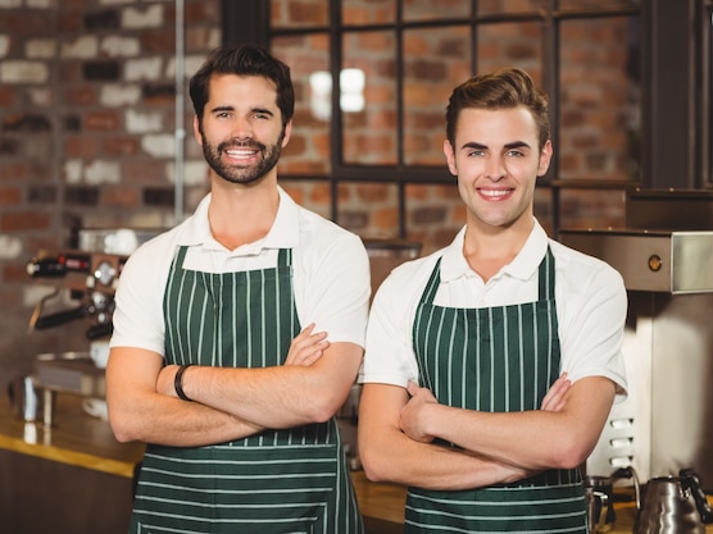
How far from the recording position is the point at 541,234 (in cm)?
255

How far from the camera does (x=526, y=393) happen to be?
2.49m

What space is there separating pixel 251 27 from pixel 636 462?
89.4 inches

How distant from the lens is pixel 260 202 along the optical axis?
2823mm

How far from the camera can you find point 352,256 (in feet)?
9.18

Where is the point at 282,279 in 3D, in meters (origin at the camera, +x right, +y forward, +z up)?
(-0.14, 2.79, -0.02)

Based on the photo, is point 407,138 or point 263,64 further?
point 407,138

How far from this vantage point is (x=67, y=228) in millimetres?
5254

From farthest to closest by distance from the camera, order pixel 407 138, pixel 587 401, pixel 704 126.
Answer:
pixel 407 138 > pixel 704 126 > pixel 587 401

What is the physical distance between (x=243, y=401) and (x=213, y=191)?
445 millimetres

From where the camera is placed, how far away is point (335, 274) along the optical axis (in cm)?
277

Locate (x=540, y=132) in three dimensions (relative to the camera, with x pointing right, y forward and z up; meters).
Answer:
(0.32, 2.51, 0.23)

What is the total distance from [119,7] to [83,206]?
2.37 ft

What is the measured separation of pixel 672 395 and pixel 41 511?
68.8 inches

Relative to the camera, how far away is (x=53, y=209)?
207 inches

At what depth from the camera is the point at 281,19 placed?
4.68 metres

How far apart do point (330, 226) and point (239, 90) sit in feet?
1.06

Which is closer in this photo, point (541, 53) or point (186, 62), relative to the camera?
point (541, 53)

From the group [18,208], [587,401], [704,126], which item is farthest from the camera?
[18,208]

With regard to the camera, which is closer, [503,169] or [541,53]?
[503,169]

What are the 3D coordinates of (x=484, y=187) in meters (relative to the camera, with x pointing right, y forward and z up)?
(0.22, 2.47, 0.14)

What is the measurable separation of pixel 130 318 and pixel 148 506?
1.21ft

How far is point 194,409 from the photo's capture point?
2728mm
